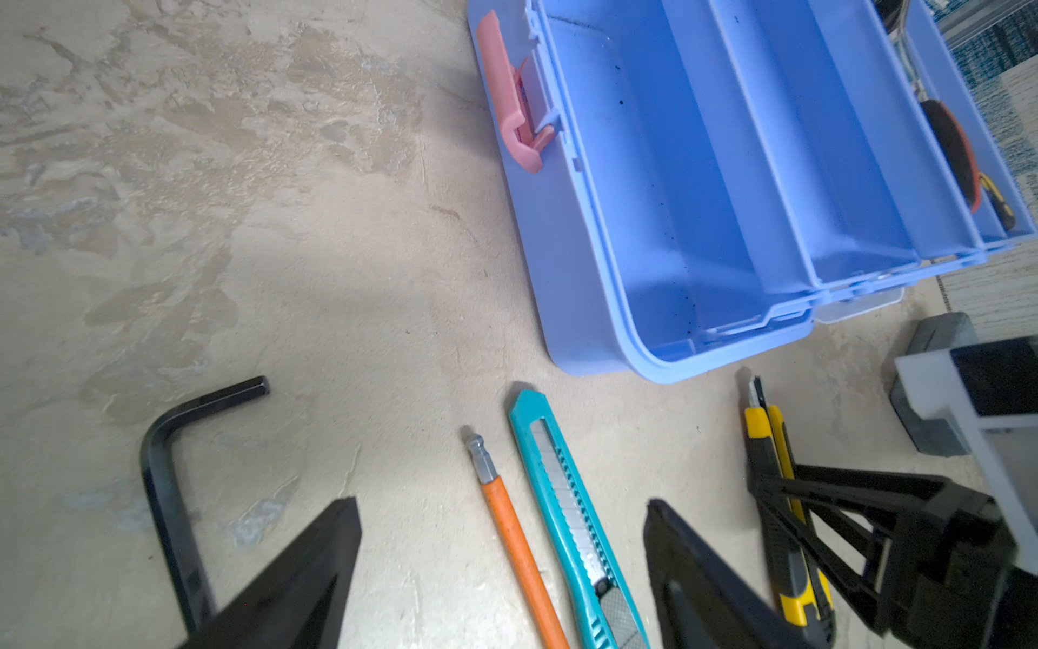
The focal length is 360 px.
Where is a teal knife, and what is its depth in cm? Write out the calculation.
Location: (566, 507)
Edges: (547, 532), (597, 515)
Size in pixels = √((597 - 547)² + (532 - 515)²) = 53 px
True size ≈ 2.8 cm
Depth = focal length × true size / size in pixels = 360 × 2.8 / 53 = 19.0 cm
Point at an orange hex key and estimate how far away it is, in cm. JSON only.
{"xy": [517, 544], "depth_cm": 17.4}
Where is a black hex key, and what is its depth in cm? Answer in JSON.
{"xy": [163, 466], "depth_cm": 13.6}
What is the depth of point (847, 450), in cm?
31.1
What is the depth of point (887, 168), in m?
0.20
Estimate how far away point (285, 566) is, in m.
0.07
